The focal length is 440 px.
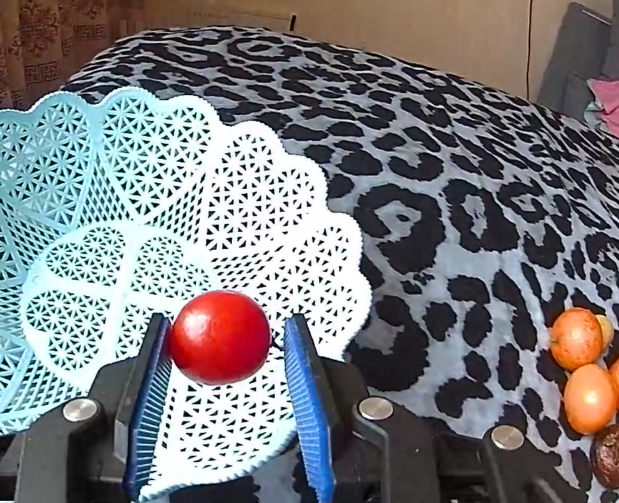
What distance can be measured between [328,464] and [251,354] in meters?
0.05

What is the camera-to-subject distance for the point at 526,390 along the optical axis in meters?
0.23

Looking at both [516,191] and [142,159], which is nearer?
[142,159]

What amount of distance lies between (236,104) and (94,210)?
0.567 ft

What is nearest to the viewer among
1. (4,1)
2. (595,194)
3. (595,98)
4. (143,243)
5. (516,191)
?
(143,243)

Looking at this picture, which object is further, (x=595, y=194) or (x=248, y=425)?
(x=595, y=194)

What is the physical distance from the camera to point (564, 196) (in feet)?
1.25

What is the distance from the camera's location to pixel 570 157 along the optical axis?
1.552ft

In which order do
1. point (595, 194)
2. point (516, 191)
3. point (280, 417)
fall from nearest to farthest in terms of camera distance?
point (280, 417)
point (516, 191)
point (595, 194)

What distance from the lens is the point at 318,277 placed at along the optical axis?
213 mm

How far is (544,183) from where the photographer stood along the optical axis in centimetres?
39.6

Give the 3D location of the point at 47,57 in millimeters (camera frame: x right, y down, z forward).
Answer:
(-588, -447, 810)

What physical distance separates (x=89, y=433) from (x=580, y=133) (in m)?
0.66

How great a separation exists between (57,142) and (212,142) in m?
0.09

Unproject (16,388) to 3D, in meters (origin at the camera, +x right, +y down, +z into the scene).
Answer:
(-0.120, 0.061, 0.150)

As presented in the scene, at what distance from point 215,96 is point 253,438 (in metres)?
0.29

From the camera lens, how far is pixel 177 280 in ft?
0.73

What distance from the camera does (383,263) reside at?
27.5 cm

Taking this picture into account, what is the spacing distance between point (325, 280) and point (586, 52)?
1896mm

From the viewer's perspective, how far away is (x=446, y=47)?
61.19 inches

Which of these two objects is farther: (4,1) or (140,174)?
(4,1)

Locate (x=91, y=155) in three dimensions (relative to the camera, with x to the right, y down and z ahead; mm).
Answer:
(-124, -55, 228)

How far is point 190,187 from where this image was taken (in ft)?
0.81
